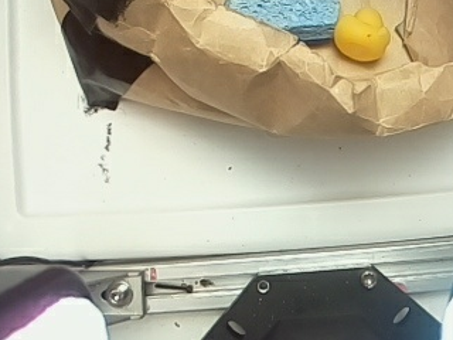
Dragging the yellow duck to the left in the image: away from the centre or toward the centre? toward the centre
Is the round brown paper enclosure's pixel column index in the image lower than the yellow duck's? yes
